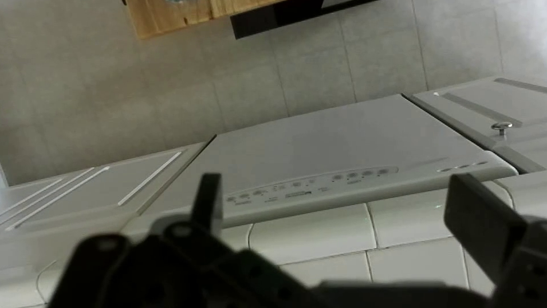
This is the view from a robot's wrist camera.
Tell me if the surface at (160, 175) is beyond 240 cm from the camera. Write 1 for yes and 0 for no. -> 0
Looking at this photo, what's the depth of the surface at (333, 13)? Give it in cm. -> I'd say 135.2 cm.
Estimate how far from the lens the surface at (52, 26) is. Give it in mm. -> Somewhere near 1458 mm.
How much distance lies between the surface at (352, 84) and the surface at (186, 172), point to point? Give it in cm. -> Straight line: 68.6 cm.
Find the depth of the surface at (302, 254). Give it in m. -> That's 0.536 m.
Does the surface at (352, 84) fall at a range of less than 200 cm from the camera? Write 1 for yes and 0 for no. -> 1
